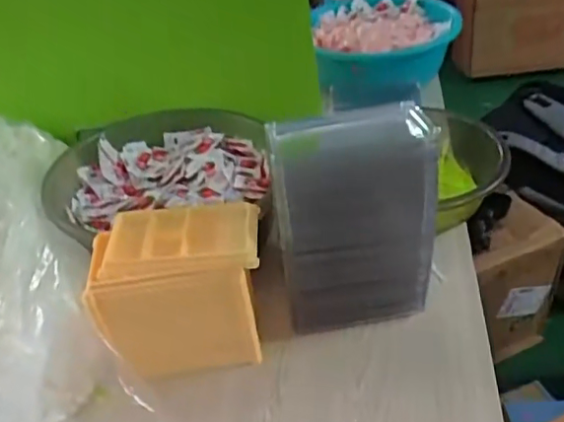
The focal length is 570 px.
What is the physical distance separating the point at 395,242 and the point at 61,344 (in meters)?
0.323

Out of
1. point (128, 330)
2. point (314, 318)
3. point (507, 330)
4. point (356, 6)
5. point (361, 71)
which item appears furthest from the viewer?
point (507, 330)

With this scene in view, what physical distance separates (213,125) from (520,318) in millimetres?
845

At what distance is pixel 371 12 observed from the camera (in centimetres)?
114.9

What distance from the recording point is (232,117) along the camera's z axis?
2.598 ft

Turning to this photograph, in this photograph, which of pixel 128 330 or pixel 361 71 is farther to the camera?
pixel 361 71

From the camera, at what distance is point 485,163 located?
35.94 inches

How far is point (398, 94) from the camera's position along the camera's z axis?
3.307 ft

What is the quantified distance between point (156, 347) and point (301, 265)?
0.154 meters

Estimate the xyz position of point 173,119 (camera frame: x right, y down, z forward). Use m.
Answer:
(-0.157, -0.132, 0.824)

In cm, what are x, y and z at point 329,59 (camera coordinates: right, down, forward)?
(7.9, -25.0, 94.5)

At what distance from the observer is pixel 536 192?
131.2cm

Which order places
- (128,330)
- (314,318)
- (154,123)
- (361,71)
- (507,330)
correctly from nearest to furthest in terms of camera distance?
(128,330), (314,318), (154,123), (361,71), (507,330)

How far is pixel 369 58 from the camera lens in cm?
95.1

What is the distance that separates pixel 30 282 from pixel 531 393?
1.087 m

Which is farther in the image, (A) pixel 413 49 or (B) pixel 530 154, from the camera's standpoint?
(B) pixel 530 154

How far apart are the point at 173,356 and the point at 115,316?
0.235 feet

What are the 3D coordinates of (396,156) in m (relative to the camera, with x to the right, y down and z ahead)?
(0.102, -0.048, 0.507)

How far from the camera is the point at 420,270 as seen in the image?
55.1 centimetres

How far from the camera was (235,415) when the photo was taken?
0.546m

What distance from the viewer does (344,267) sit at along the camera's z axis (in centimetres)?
53.9

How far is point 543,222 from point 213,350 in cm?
91.2

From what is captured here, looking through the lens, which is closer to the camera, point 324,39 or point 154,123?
point 154,123
